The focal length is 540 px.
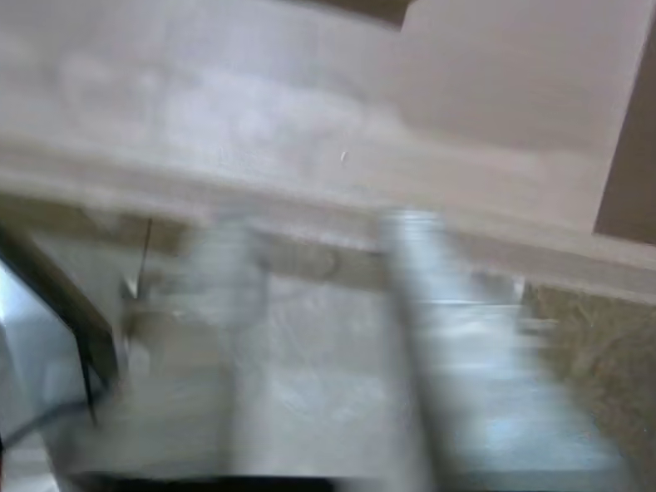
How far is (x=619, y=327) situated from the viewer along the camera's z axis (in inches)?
25.56

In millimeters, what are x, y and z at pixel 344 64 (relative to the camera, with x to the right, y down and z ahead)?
(13, -157, 471)

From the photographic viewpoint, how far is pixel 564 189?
522mm

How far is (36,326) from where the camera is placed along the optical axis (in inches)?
18.30

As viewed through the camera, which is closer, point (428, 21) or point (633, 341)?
point (428, 21)

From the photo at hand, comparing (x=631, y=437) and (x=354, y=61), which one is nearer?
(x=354, y=61)

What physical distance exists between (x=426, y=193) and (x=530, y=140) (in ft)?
0.356

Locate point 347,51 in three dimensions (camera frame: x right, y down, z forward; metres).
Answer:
(0.015, -0.168, 0.471)

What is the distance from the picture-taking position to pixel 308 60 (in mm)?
458

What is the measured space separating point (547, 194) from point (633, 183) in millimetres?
68

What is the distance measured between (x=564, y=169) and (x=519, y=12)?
146mm

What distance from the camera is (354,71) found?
1.555ft

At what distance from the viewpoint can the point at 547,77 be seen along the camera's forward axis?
1.667ft

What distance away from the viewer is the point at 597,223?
1.736ft

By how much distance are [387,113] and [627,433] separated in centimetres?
44.3

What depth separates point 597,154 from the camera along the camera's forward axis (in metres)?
0.524

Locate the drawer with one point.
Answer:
[239, 103]
